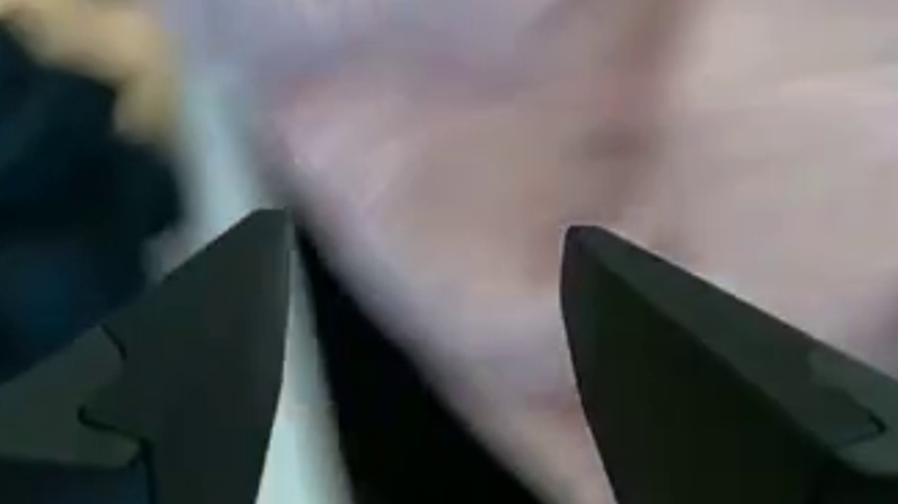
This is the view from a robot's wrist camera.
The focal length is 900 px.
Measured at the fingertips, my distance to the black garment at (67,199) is 0.340 m.
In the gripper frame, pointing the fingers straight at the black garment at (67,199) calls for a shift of 0.138 m to the left and 0.123 m down.
